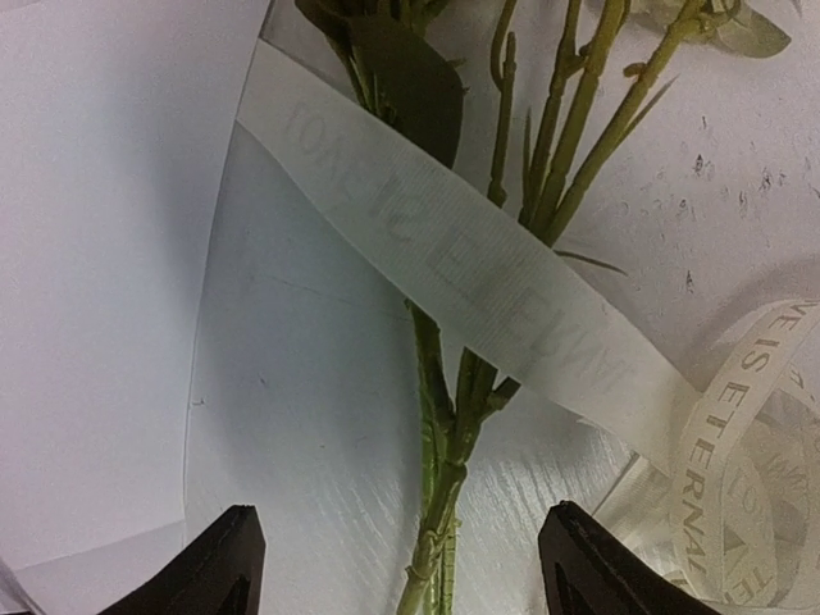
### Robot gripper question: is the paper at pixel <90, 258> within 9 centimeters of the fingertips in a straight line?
no

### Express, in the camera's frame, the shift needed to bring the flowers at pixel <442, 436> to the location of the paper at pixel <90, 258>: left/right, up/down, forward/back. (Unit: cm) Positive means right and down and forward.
-12.1, -4.6, 3.9

